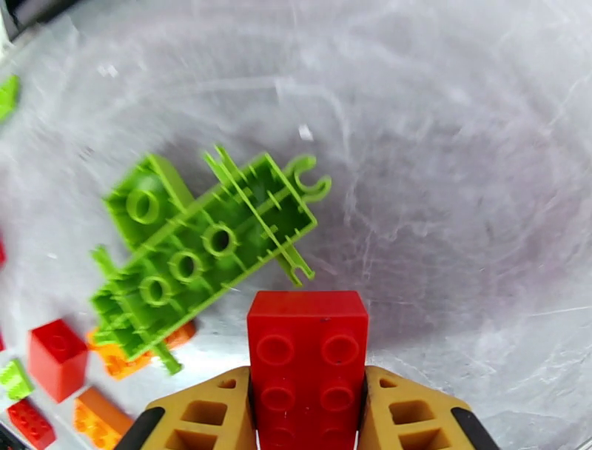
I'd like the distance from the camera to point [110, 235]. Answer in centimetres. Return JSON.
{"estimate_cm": 13.6}

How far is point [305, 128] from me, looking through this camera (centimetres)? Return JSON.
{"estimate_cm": 12.9}

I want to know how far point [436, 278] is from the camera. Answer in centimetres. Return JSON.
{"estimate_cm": 12.8}

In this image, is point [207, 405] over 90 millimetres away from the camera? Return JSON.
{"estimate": false}

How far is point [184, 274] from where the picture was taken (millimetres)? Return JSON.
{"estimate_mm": 105}

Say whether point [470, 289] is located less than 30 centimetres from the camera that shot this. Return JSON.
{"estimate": true}

